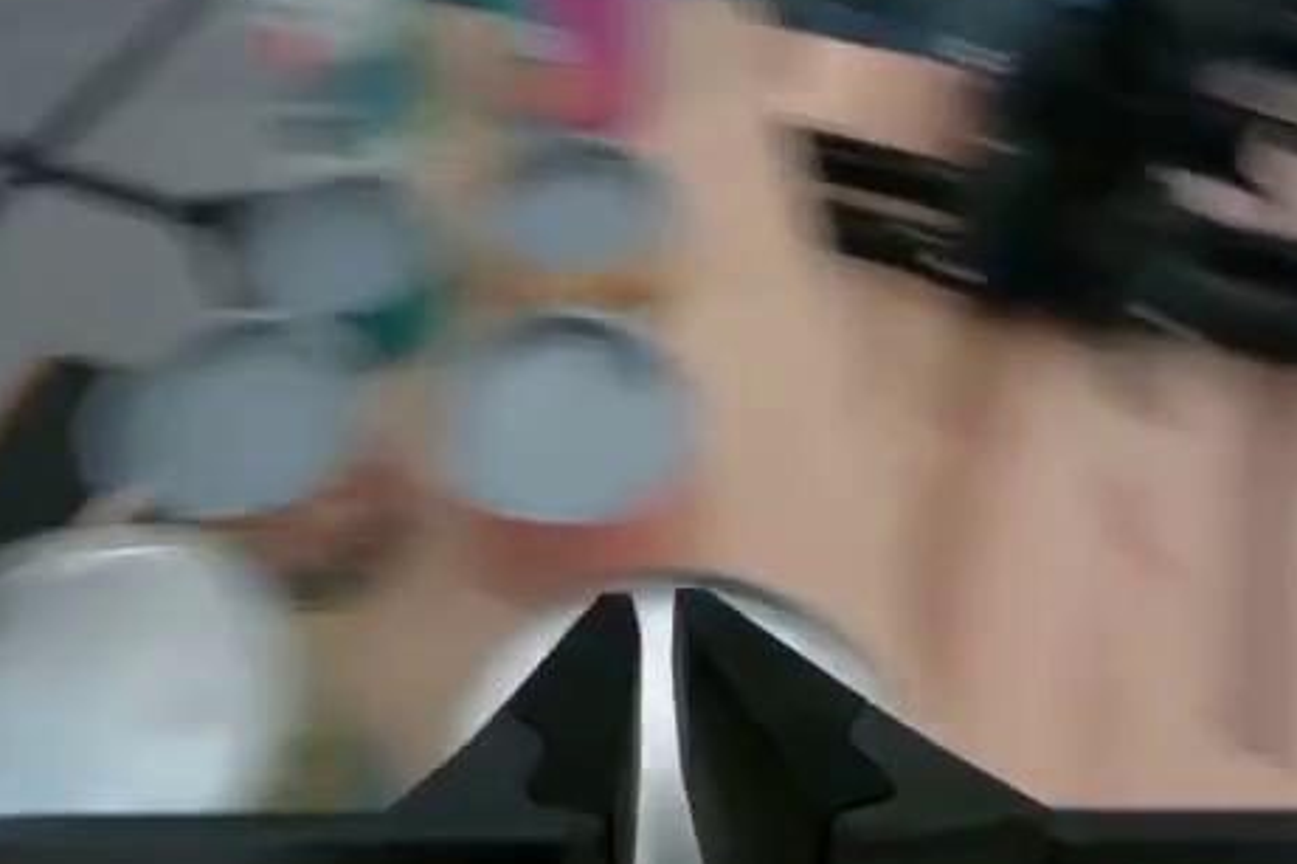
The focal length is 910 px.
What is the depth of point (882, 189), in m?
0.516
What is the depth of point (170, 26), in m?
2.052
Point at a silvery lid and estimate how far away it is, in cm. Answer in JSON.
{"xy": [575, 409], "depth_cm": 23.0}
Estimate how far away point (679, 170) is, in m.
0.336
